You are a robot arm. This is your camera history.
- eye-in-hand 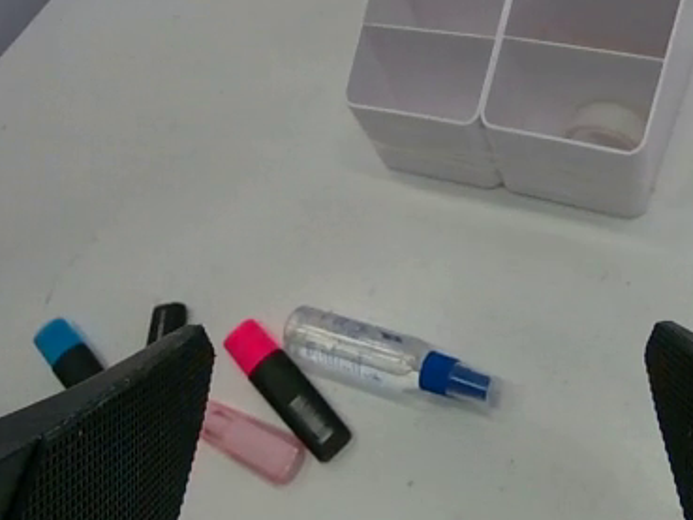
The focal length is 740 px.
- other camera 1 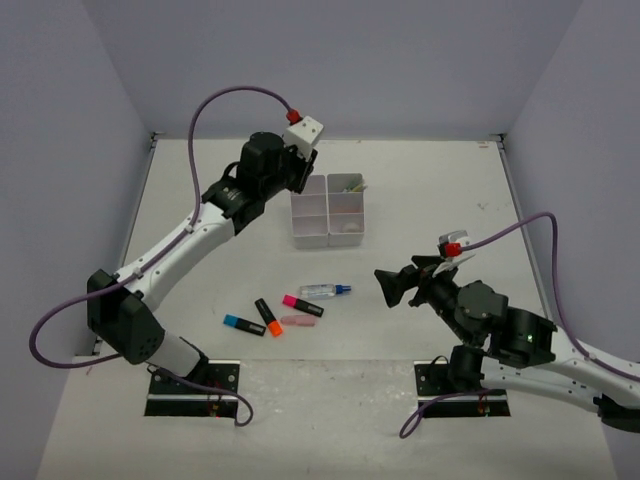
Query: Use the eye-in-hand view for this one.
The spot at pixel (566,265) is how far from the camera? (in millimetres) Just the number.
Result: 429
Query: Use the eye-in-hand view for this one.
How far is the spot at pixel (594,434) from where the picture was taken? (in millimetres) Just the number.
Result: 377
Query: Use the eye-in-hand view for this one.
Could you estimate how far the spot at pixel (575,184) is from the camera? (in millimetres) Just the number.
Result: 419
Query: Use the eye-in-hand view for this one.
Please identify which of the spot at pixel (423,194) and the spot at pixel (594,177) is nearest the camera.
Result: spot at pixel (594,177)
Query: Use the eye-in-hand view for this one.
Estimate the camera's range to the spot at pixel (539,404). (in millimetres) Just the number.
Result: 397
